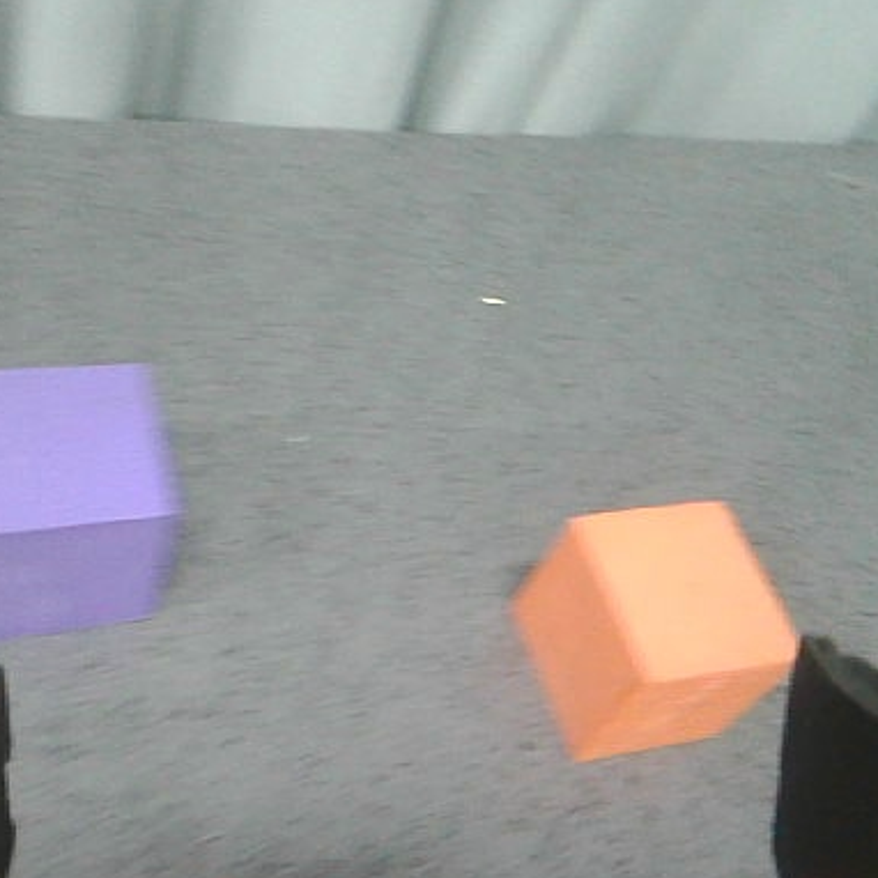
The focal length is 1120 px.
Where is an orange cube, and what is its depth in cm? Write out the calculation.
Location: (653, 621)
Edges: (538, 669), (766, 576)
Apparent span = √((766 − 538)² + (669 − 576)²) = 246 px
Physical span ≈ 8.3 cm
Distance from the camera = focal length × physical span / apparent span = 1120 × 8.3 / 246 = 37.8 cm
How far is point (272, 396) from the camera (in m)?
0.451
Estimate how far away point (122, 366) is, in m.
0.362
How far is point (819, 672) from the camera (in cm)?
9.5
